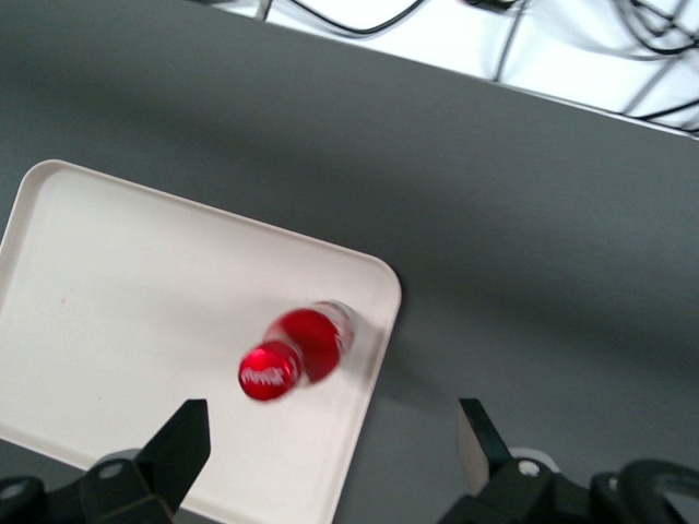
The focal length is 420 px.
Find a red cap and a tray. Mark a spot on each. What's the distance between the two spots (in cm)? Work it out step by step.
Red cap: pixel (270, 370), depth: about 20.5 cm
Tray: pixel (139, 289), depth: about 39.7 cm
Offset in the image plane: about 16.5 cm
Depth offset = 39.7 - 20.5 = 19.2 cm
Total distance = sqrt(offset in the image plane^2 + depth offset^2) = sqrt(16.5^2 + 19.2^2) = 25.3 cm
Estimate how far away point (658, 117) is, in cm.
39.1
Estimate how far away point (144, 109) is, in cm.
40.5
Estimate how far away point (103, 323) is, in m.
0.398
